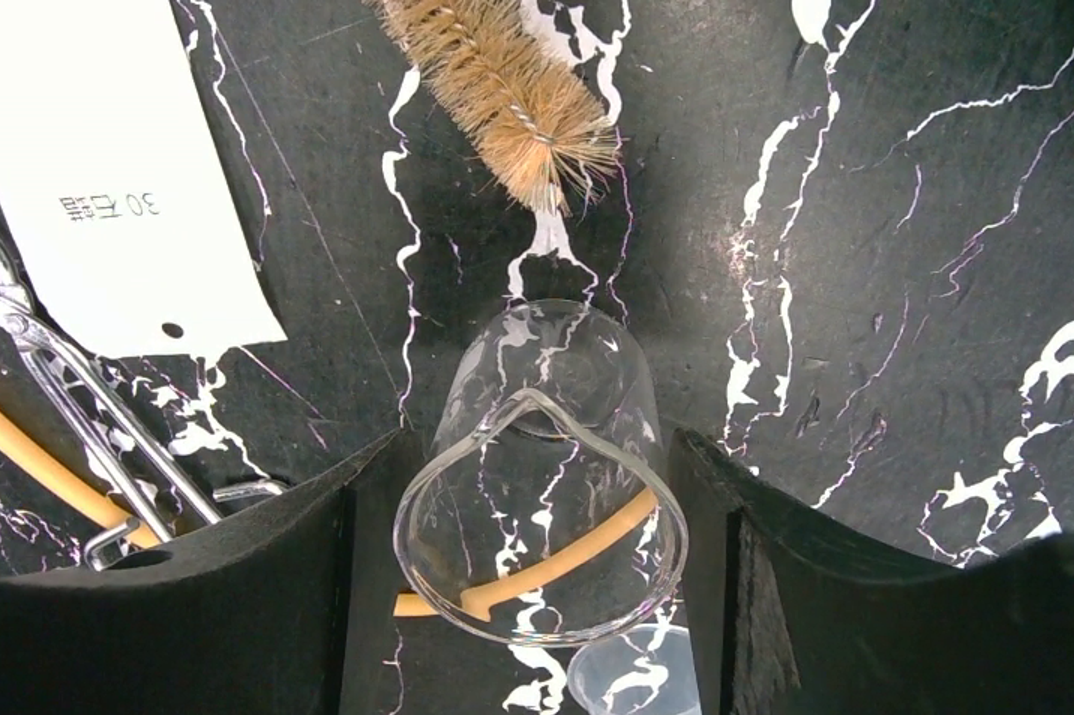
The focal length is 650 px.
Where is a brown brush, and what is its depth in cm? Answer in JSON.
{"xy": [515, 98], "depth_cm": 14.9}
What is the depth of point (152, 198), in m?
0.16
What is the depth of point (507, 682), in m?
0.26
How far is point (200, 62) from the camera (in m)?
0.15
